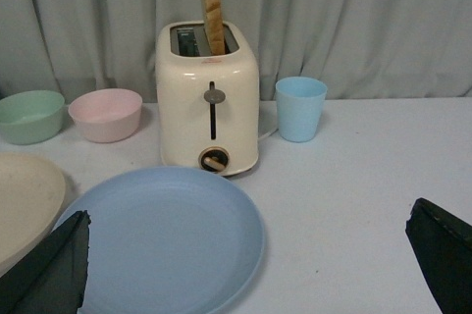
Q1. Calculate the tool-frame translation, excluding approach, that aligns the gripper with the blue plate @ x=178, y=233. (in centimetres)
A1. left: 3.5 cm / down: 25.4 cm

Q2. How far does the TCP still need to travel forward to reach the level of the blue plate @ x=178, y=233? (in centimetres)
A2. 24.3 cm

